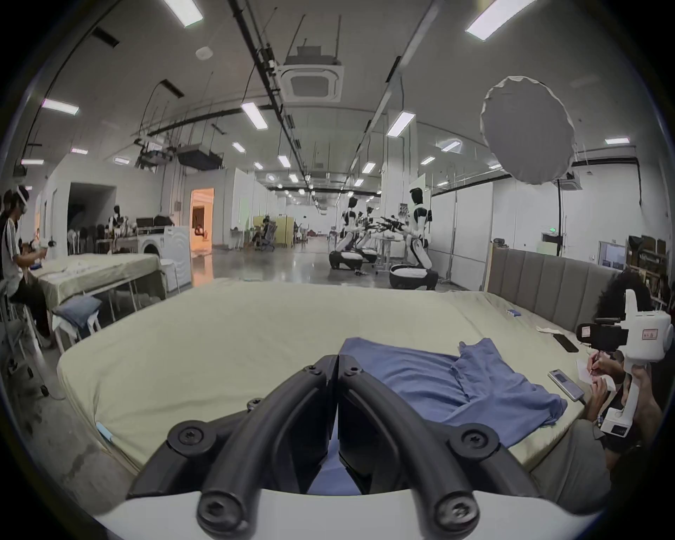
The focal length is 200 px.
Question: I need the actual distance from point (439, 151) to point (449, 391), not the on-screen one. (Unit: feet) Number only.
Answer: 31.7

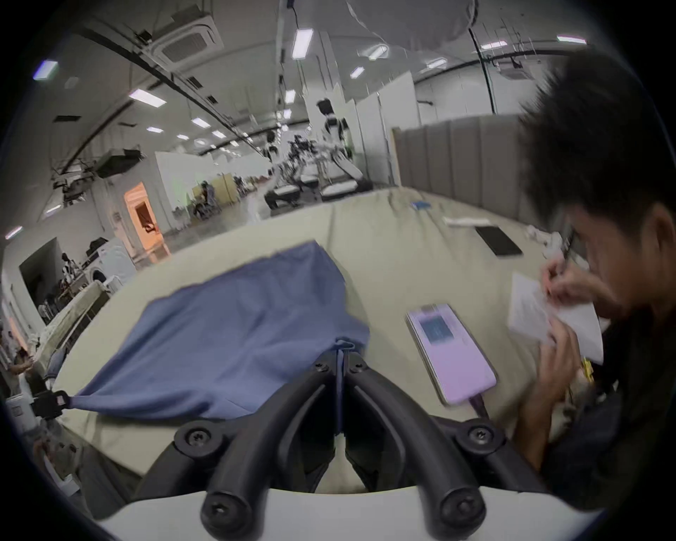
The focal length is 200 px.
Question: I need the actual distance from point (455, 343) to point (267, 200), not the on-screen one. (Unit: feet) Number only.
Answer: 13.3

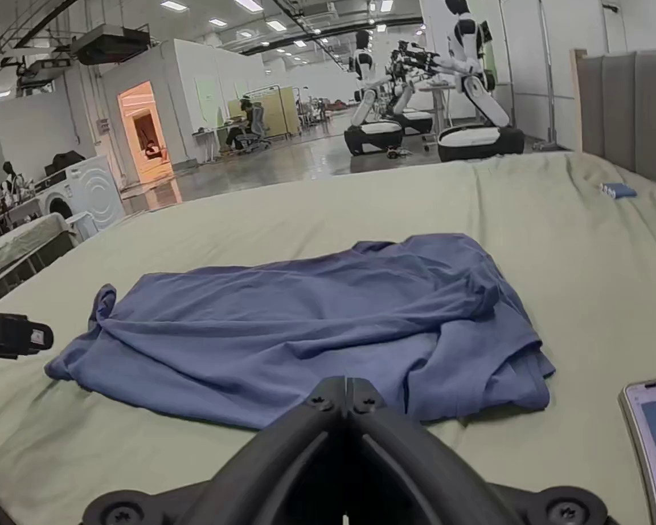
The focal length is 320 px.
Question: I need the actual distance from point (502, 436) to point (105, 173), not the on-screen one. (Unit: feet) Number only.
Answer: 11.0

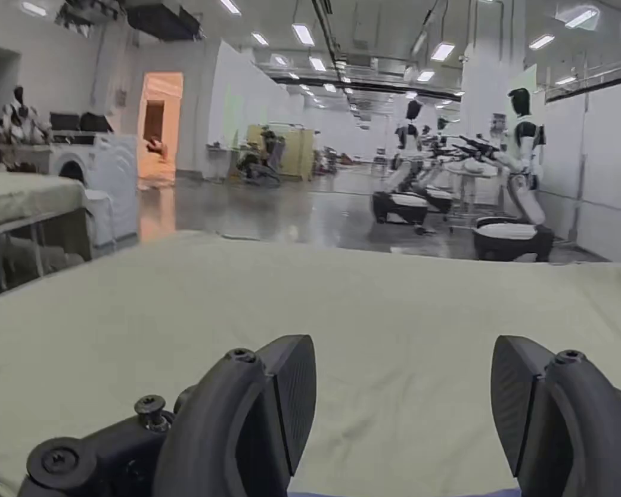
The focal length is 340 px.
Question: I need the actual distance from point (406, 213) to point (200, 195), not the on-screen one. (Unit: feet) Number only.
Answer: 11.4

